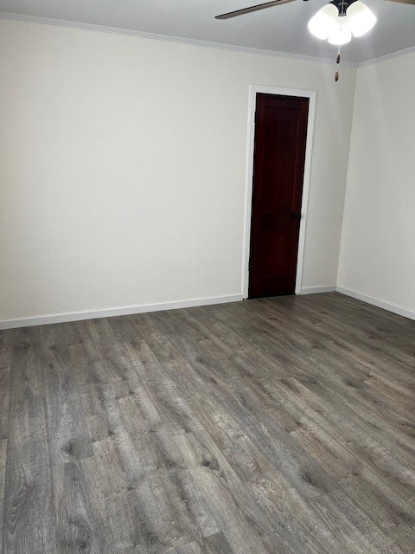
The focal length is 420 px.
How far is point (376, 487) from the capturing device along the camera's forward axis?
2.10 meters

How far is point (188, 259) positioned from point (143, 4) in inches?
94.8

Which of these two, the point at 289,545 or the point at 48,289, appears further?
the point at 48,289

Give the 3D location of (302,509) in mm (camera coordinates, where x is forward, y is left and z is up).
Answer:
(1954, -439, -1076)

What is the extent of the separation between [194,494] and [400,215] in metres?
3.83

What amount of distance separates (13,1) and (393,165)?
396 centimetres

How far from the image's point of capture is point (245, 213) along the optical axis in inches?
192

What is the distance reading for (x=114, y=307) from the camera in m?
4.48

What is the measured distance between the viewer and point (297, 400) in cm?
291

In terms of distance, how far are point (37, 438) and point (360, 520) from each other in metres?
1.76

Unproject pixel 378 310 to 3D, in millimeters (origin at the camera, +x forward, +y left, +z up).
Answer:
(4879, -1975, -385)

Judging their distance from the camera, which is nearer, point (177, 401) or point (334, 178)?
point (177, 401)

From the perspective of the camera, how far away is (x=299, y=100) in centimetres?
486

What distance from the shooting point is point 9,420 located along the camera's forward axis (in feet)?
8.54

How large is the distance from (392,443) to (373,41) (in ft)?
12.0

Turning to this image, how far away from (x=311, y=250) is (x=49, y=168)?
3.21 m

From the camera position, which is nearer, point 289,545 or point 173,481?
point 289,545

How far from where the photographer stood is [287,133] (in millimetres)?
4891

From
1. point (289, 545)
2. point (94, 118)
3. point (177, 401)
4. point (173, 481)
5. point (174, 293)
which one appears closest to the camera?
point (289, 545)

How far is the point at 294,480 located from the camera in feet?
7.02

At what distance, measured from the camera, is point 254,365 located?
342cm

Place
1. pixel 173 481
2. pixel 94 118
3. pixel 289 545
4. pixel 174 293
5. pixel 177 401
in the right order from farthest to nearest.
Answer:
1. pixel 174 293
2. pixel 94 118
3. pixel 177 401
4. pixel 173 481
5. pixel 289 545

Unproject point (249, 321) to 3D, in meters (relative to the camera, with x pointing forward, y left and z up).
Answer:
(4.41, -0.44, -0.47)
